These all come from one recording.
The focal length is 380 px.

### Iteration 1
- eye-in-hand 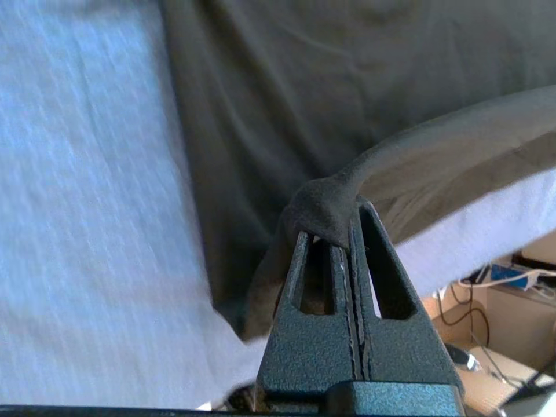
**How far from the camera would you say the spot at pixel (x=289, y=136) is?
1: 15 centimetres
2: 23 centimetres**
2: 23 centimetres

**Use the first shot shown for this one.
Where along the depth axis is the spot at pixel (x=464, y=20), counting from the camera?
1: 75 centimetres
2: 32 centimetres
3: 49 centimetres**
2: 32 centimetres

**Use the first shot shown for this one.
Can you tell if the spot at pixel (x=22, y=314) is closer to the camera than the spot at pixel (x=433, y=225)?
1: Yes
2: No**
1: Yes


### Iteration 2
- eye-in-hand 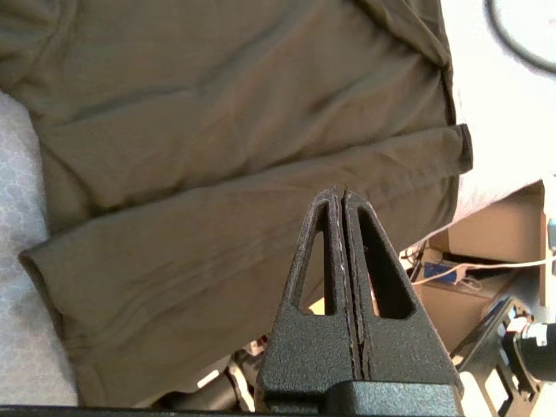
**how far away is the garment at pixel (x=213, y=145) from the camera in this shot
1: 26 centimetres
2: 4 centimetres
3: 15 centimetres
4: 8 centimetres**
1: 26 centimetres

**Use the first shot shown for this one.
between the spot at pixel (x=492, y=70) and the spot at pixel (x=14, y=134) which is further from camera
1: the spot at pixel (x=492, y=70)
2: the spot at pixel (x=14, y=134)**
1: the spot at pixel (x=492, y=70)

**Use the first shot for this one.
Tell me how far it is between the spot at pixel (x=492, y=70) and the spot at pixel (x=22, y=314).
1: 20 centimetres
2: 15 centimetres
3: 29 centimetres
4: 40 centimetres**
4: 40 centimetres

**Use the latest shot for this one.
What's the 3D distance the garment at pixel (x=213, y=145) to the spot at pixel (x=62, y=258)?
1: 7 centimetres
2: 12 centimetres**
2: 12 centimetres

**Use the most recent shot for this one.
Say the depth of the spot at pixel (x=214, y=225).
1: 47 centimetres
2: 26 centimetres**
2: 26 centimetres

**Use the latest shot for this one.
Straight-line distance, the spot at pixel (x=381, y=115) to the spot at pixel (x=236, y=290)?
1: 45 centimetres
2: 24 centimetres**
2: 24 centimetres

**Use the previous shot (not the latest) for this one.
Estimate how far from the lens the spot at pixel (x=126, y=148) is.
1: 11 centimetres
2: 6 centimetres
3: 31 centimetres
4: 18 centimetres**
4: 18 centimetres

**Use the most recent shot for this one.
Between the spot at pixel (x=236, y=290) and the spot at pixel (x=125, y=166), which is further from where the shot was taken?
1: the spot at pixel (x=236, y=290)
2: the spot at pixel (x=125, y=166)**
1: the spot at pixel (x=236, y=290)

